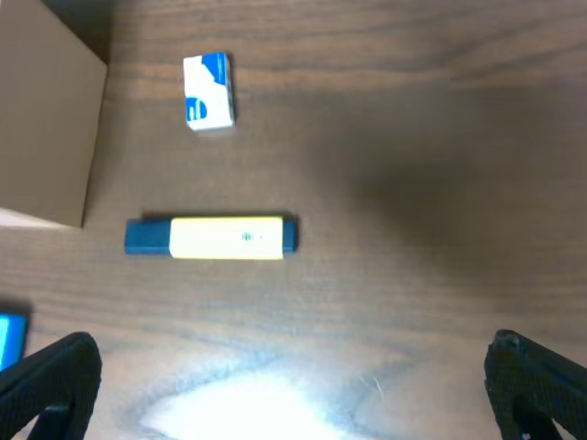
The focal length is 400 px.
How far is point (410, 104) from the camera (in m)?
0.27
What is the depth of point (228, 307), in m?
0.26
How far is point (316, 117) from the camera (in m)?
0.28
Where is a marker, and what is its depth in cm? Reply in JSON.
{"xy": [180, 237], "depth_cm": 26.2}
